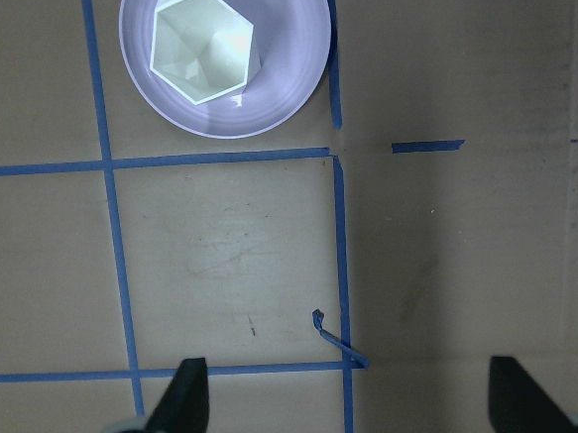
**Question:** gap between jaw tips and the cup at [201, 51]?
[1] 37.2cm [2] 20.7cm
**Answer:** [1] 37.2cm

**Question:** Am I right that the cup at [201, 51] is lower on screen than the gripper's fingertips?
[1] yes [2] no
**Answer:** [2] no

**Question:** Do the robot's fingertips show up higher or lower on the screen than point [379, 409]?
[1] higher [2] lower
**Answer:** [1] higher

